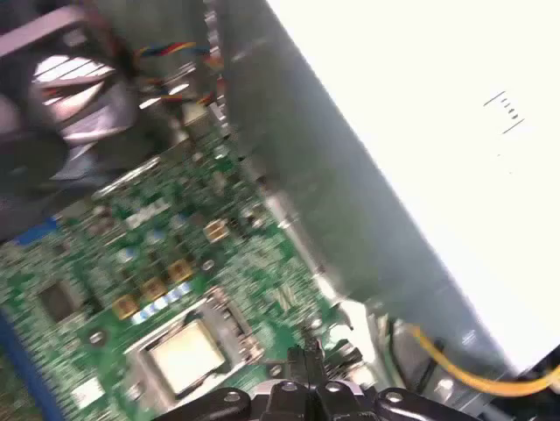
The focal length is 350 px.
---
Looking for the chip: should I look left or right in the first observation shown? Left.
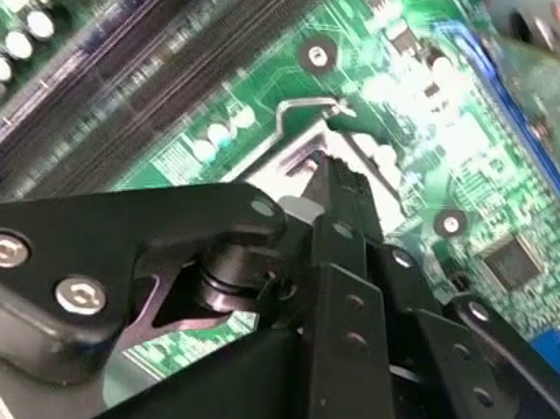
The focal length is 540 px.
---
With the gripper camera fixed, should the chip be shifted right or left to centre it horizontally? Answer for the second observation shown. Left.
